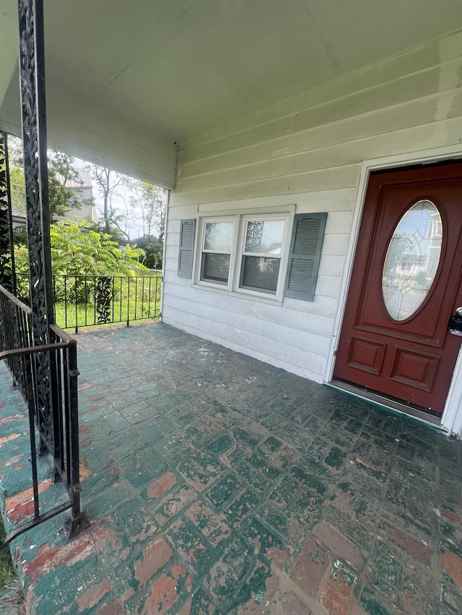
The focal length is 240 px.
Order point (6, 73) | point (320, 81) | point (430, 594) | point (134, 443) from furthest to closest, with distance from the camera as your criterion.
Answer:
1. point (320, 81)
2. point (6, 73)
3. point (134, 443)
4. point (430, 594)

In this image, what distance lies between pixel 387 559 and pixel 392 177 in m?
2.79

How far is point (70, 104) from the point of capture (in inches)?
120

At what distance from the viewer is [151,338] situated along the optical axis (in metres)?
3.78

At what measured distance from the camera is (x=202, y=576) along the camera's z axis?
99 cm

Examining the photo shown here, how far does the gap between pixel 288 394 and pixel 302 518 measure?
126 centimetres

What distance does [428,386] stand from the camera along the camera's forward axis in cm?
222

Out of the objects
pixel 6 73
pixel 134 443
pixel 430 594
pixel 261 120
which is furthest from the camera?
pixel 261 120

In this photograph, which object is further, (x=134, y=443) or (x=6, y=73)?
(x=6, y=73)

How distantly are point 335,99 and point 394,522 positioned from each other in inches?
139

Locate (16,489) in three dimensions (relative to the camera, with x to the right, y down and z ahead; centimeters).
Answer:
(-115, 97, 129)

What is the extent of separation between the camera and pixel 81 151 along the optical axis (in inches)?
127

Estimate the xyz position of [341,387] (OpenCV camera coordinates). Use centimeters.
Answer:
(121, 88, 263)

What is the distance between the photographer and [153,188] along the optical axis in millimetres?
12852

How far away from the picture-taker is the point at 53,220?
652cm

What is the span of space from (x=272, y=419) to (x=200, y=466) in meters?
0.77

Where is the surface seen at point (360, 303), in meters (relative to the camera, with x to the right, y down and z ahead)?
(1.37, -0.04, 2.53)

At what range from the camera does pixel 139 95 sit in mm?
2982

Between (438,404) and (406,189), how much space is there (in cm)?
199

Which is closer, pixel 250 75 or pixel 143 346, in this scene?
pixel 250 75

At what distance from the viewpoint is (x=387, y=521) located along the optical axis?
4.20 ft

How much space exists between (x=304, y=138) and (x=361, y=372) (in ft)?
8.78
